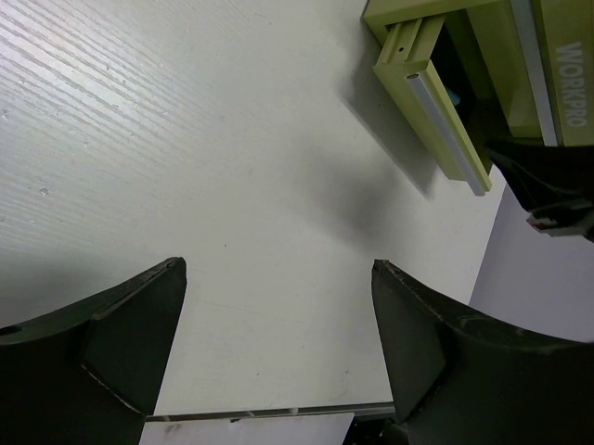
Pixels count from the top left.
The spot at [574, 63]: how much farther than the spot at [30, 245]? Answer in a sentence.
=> How much farther the spot at [574, 63] is than the spot at [30, 245] from the camera: 11.0 centimeters.
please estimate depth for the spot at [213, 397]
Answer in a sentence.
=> The distance from the camera to the spot at [213, 397] is 31.0 centimeters.
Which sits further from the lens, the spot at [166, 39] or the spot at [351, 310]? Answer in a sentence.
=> Of the spot at [351, 310] and the spot at [166, 39], the one farther from the camera is the spot at [351, 310].
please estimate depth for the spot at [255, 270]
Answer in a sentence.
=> The range from the camera to the spot at [255, 270] is 31.6 centimeters.
